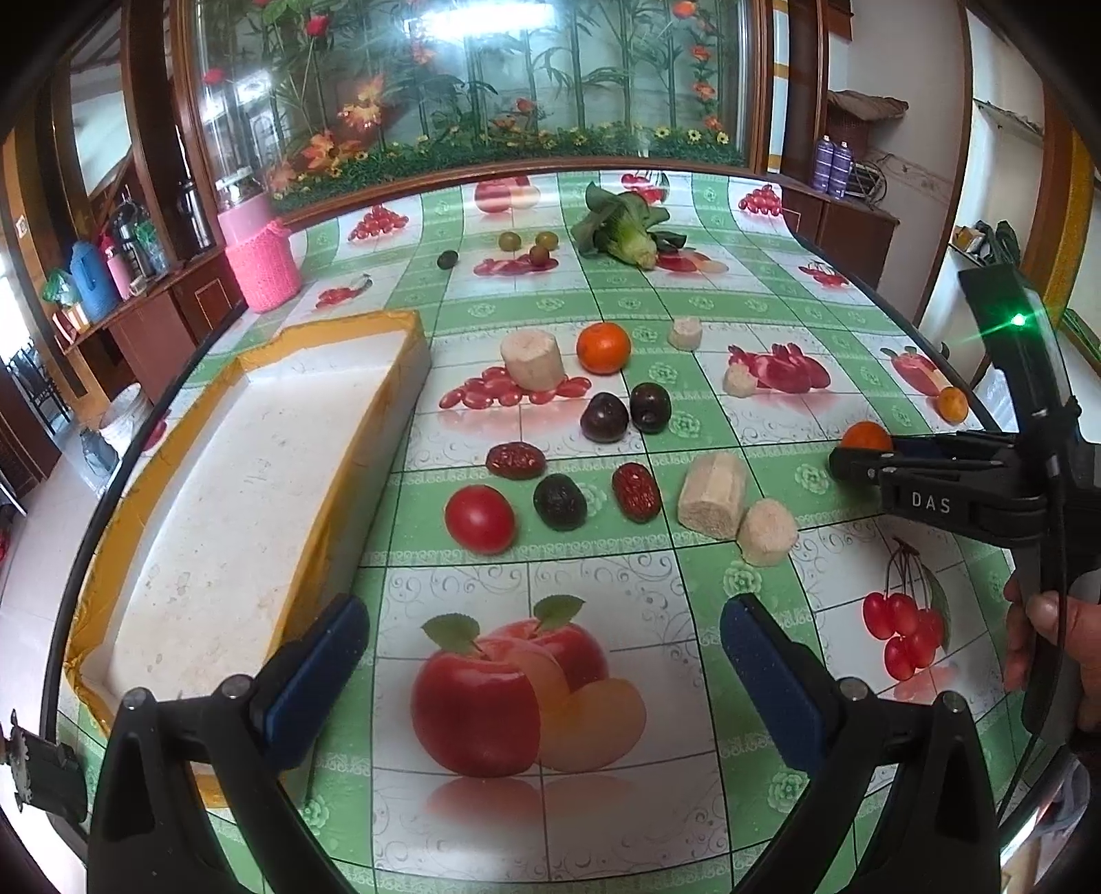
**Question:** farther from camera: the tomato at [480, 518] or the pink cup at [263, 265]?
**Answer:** the pink cup

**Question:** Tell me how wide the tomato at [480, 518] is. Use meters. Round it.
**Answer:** ~0.03 m

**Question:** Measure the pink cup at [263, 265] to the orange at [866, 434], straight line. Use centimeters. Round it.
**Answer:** ~58 cm

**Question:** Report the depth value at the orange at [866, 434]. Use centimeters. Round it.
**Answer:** ~19 cm

